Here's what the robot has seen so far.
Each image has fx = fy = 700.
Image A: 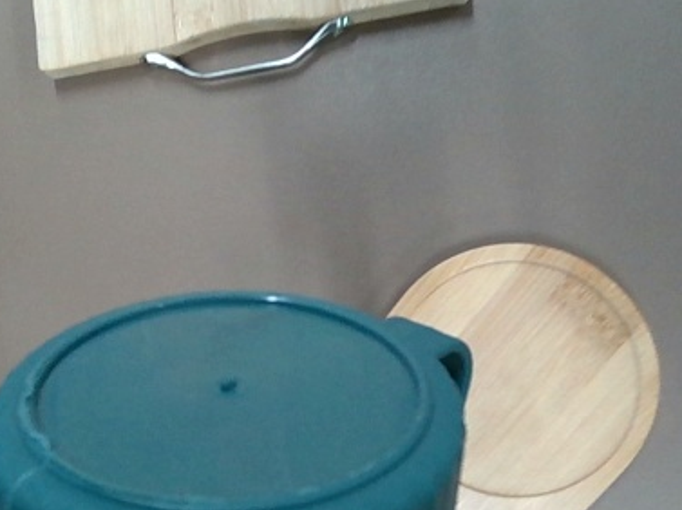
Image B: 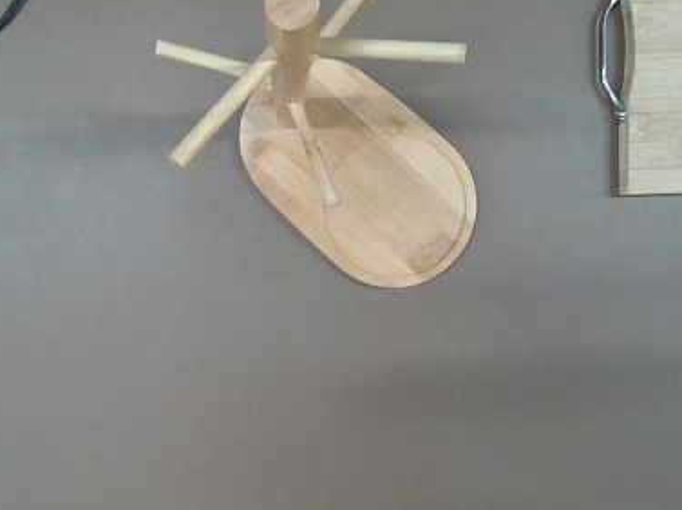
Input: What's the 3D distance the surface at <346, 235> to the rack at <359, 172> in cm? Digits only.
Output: 5.4
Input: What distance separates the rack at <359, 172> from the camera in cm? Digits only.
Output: 59.7
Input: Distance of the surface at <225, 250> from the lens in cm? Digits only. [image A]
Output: 39.4
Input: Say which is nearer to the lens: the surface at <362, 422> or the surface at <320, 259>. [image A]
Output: surface at <362, 422>
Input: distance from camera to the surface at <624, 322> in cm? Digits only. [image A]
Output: 35.2
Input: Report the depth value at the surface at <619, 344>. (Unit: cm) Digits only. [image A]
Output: 35.1
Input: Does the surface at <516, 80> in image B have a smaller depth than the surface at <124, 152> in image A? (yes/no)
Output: No.
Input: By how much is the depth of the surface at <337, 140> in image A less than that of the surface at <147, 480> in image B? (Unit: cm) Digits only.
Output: 21.3
